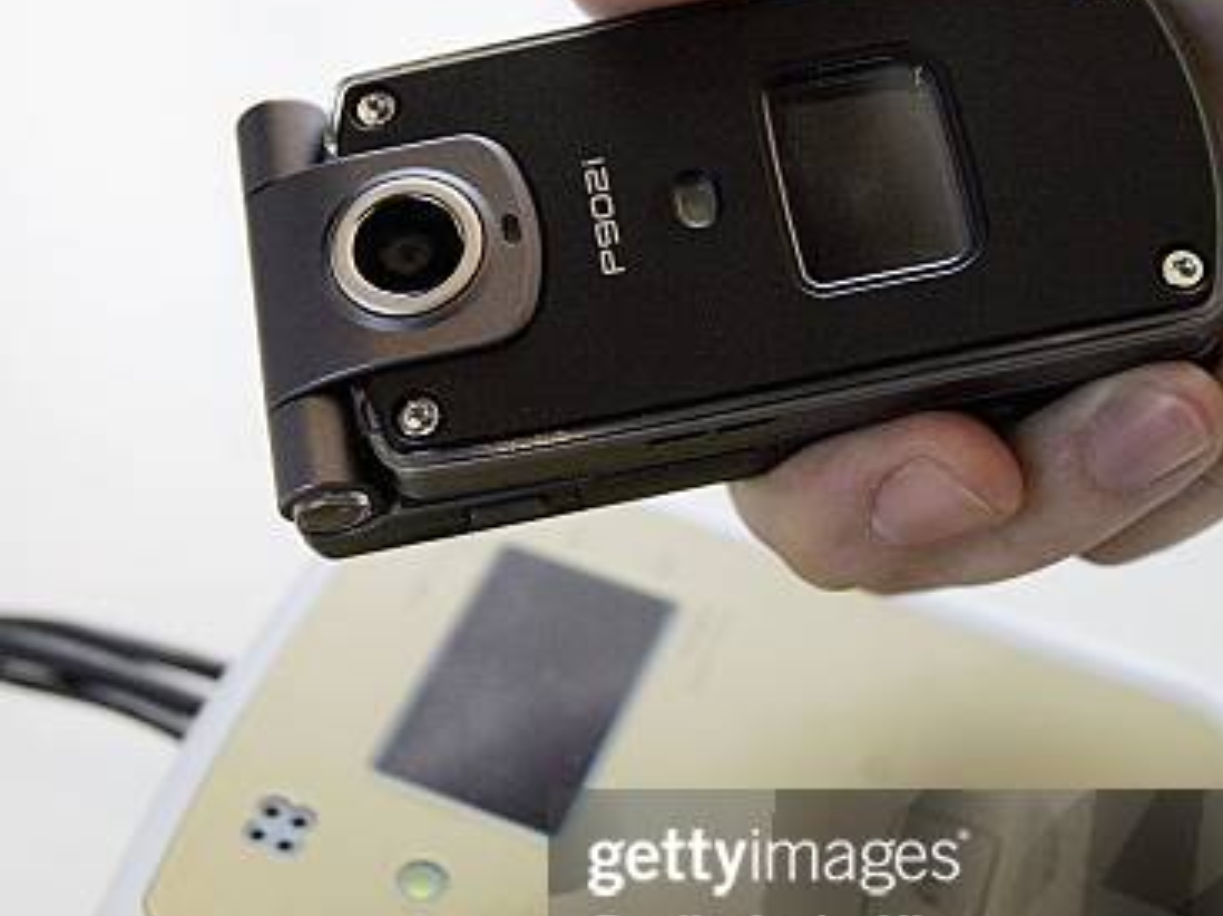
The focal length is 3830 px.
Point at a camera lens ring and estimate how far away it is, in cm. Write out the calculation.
Location: (426, 208)
Edge pixels: (339, 289), (472, 198)
Span in pixels = √((472 − 339)² + (289 − 198)²) = 161 px
Real span ≈ 1.8 cm
Distance from the camera = focal length × real span / span in pixels = 3830 × 1.8 / 161 = 42.8 cm
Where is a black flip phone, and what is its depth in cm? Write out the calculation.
Location: (723, 239)
Edge pixels: (262, 346), (1211, 132)
Span in pixels = √((1211 − 262)² + (346 − 132)²) = 973 px
Real span ≈ 10.7 cm
Distance from the camera = focal length × real span / span in pixels = 3830 × 10.7 / 973 = 42.1 cm
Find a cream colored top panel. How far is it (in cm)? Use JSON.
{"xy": [720, 720], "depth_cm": 45.8}
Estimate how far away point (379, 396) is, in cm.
41.0
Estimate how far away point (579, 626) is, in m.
0.466
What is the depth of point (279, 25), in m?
0.571
